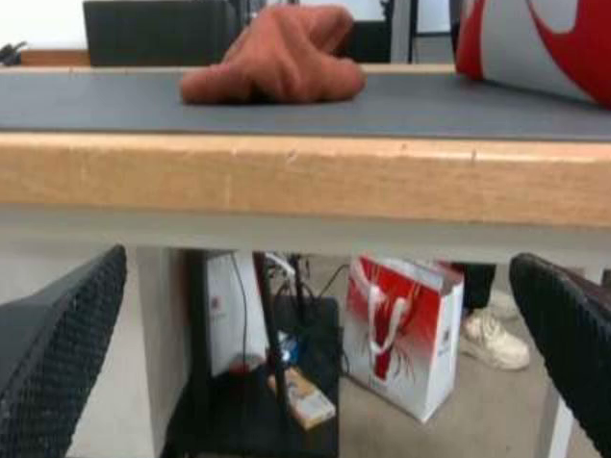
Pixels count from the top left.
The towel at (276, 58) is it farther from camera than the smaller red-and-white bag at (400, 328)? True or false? False
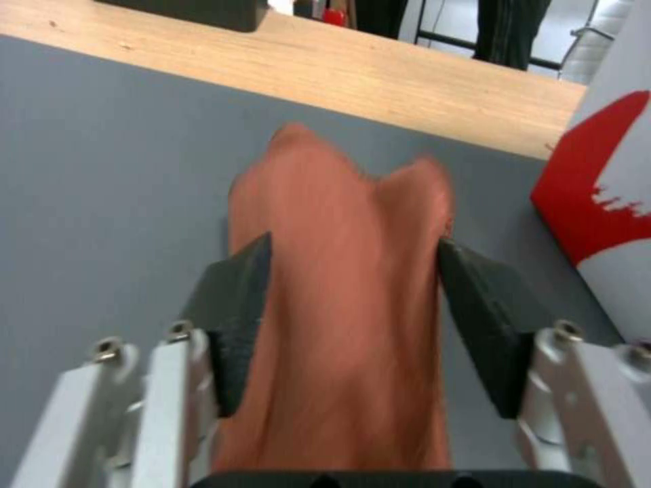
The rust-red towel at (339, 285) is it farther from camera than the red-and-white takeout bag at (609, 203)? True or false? False
